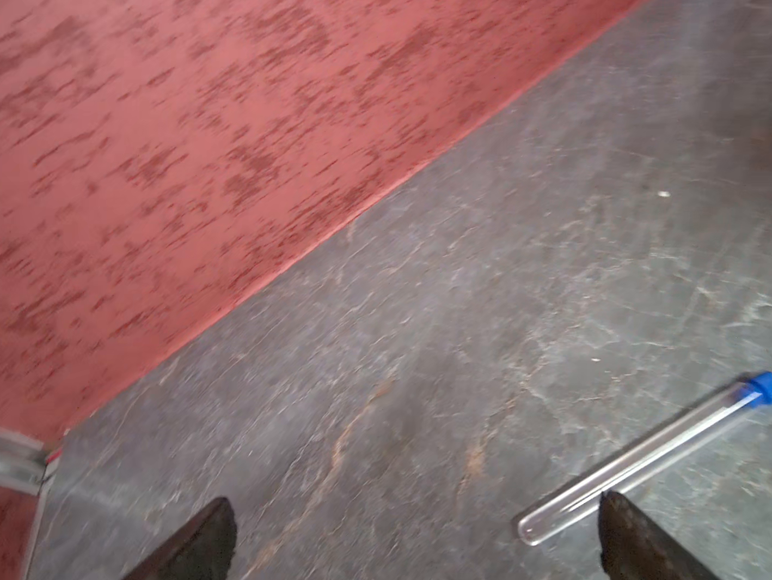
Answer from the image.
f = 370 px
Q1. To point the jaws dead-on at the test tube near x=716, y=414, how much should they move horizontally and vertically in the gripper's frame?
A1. 16.8 cm right, 5.7 cm down

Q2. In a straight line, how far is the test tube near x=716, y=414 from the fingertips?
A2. 20.2 cm

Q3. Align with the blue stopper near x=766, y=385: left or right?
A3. right

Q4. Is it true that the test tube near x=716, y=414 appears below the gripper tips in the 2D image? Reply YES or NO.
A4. NO

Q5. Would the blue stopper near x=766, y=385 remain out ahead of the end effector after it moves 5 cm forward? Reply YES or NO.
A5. YES

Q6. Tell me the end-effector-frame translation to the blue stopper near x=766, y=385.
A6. 19.2 cm right, 4.0 cm down, 9.9 cm forward

